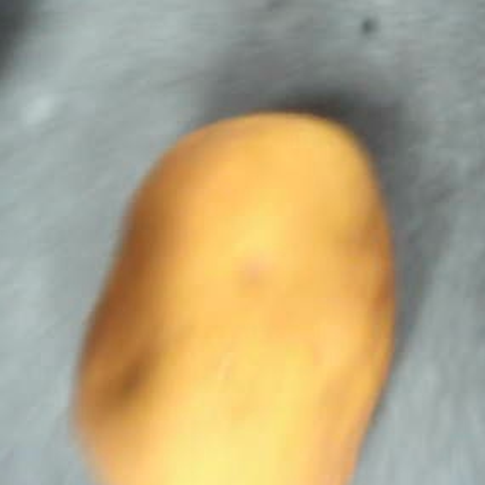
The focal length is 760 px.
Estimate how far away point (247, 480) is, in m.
0.13
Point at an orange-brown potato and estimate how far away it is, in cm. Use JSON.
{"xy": [240, 327], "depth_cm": 13.4}
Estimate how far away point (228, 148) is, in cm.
14.6
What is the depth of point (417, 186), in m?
0.19
